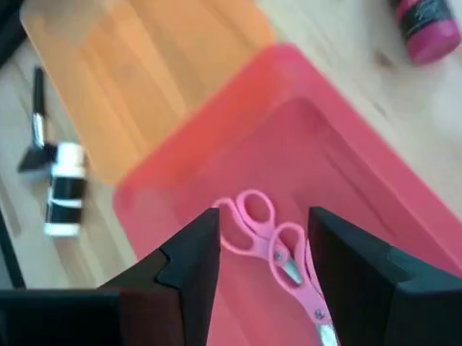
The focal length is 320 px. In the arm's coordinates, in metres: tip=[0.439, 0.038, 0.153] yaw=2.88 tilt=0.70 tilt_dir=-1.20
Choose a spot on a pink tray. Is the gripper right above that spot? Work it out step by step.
Pink tray: pixel (277, 138)
Where the gripper would land: (342, 228)
Error right in the picture ≈ -0.049 m
Error up in the picture ≈ 0.076 m
Picture right, in the arm's axes = (cos(yaw), sin(yaw)) = (cos(2.88), sin(2.88)) = (-0.966, 0.259)
Picture up, in the arm's axes = (-sin(yaw), cos(yaw)) = (-0.259, -0.966)
Move = error right · picture right + error up · picture up = -0.049 · (-0.966, 0.259) + 0.076 · (-0.259, -0.966) = (0.028, -0.086) m
New position = tip + move = (0.439, 0.038) + (0.028, -0.086) = (0.467, -0.048) m
Distance to move = √(0.028² + (-0.086)²) = 0.090 m
Lined up (within 0.02 m)? 0.090 ≥ 0.02, so no
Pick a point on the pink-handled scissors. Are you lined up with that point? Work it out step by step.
Pink-handled scissors: pixel (258, 230)
Where the gripper would land: (342, 228)
Error right in the picture ≈ -0.066 m
Error up in the picture ≈ -0.002 m
Picture right, in the arm's axes = (cos(yaw), sin(yaw)) = (cos(2.88), sin(2.88)) = (-0.966, 0.259)
Picture up, in the arm's axes = (-sin(yaw), cos(yaw)) = (-0.259, -0.966)
Move = error right · picture right + error up · picture up = -0.066 · (-0.966, 0.259) + (-0.002) · (-0.259, -0.966) = (0.064, -0.015) m
New position = tip + move = (0.439, 0.038) + (0.064, -0.015) = (0.503, 0.023) m
Distance to move = √(0.064² + (-0.015)²) = 0.066 m
Lined up (within 0.02 m)? 0.066 ≥ 0.02, so no
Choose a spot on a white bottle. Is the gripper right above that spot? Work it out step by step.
White bottle: pixel (67, 173)
Where the gripper would land: (342, 228)
Error right in the picture ≈ -0.271 m
Error up in the picture ≈ 0.056 m
Picture right, in the arm's axes = (cos(yaw), sin(yaw)) = (cos(2.88), sin(2.88)) = (-0.966, 0.259)
Picture up, in the arm's axes = (-sin(yaw), cos(yaw)) = (-0.259, -0.966)
Move = error right · picture right + error up · picture up = -0.271 · (-0.966, 0.259) + 0.056 · (-0.259, -0.966) = (0.247, -0.124) m
New position = tip + move = (0.439, 0.038) + (0.247, -0.124) = (0.686, -0.086) m
Distance to move = √(0.247² + (-0.124)²) = 0.276 m
Lined up (within 0.02 m)? 0.276 ≥ 0.02, so no
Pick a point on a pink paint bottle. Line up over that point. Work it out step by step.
Pink paint bottle: pixel (423, 15)
Where the gripper would land: (342, 228)
Error right in the picture ≈ 0.067 m
Error up in the picture ≈ 0.144 m
Picture right, in the arm's axes = (cos(yaw), sin(yaw)) = (cos(2.88), sin(2.88)) = (-0.966, 0.259)
Picture up, in the arm's axes = (-sin(yaw), cos(yaw)) = (-0.259, -0.966)
Move = error right · picture right + error up · picture up = 0.067 · (-0.966, 0.259) + 0.144 · (-0.259, -0.966) = (-0.102, -0.122) m
New position = tip + move = (0.439, 0.038) + (-0.102, -0.122) = (0.337, -0.084) m
Distance to move = √((-0.102)² + (-0.122)²) = 0.159 m
Lined up before moving (within 0.02 m)? 0.159 ≥ 0.02, so no
